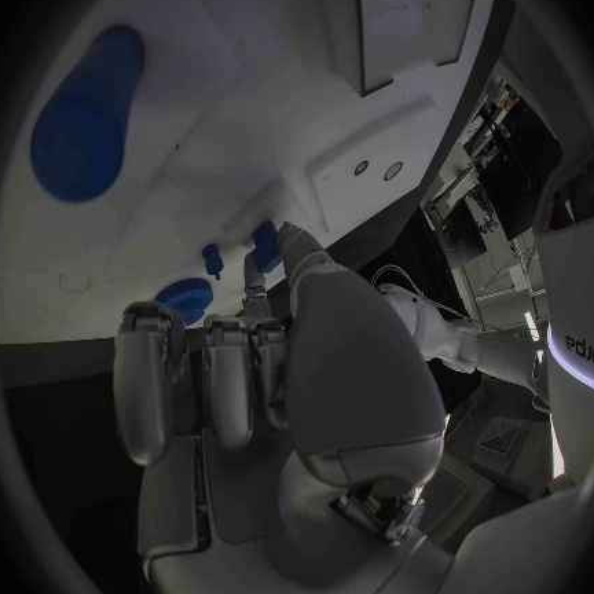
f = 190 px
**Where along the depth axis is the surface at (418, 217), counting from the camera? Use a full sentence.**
From the lens, the surface at (418, 217) is about 1188 millimetres away.

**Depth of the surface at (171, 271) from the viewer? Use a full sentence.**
From the lens, the surface at (171, 271) is about 126 millimetres away.

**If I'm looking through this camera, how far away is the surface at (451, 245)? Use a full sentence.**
The camera sees the surface at (451, 245) at a depth of 1109 millimetres.

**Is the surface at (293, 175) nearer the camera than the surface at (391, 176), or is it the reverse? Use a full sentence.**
In this photo, of the surface at (293, 175) and the surface at (391, 176), the one closer to the camera is the surface at (293, 175).

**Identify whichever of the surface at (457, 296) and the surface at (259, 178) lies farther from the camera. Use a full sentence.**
In this photo, of the surface at (457, 296) and the surface at (259, 178), the more distant one is the surface at (457, 296).

